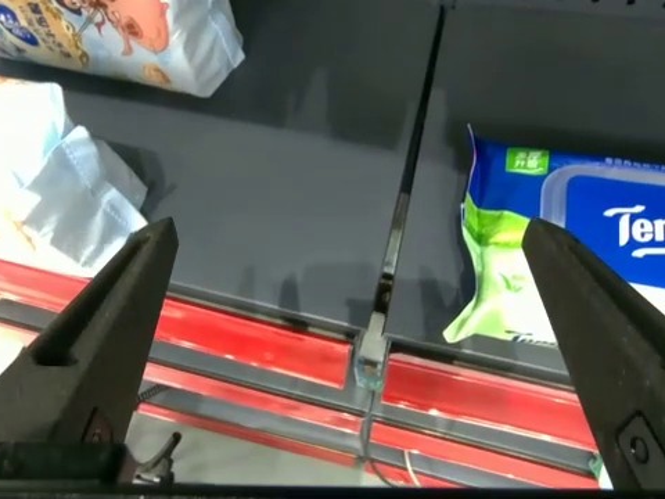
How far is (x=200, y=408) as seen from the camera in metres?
1.024

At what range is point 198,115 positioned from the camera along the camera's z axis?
347mm

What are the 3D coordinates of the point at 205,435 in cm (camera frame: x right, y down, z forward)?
(-31.2, 45.7, 110.8)

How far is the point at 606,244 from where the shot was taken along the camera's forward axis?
0.228 metres

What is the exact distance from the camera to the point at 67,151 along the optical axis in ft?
0.722

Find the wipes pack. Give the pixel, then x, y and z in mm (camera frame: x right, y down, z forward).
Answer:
(621, 237), at (140, -6, 229)

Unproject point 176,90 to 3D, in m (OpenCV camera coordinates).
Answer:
(-0.121, -0.123, 0.349)

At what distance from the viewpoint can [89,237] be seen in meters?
0.264

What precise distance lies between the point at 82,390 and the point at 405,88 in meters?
0.328

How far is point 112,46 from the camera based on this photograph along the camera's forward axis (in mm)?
319

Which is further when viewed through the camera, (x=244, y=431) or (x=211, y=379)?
(x=244, y=431)

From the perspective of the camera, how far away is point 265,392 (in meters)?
0.662

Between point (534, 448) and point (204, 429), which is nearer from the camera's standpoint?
point (534, 448)

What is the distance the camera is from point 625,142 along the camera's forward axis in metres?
0.319

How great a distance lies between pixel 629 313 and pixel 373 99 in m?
0.286

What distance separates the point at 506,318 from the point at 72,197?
0.766ft

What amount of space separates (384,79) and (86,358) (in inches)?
12.87

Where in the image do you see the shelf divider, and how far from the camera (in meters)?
(405, 194), 0.316 meters

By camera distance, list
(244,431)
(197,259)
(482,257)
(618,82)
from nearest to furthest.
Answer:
(482,257) → (197,259) → (618,82) → (244,431)
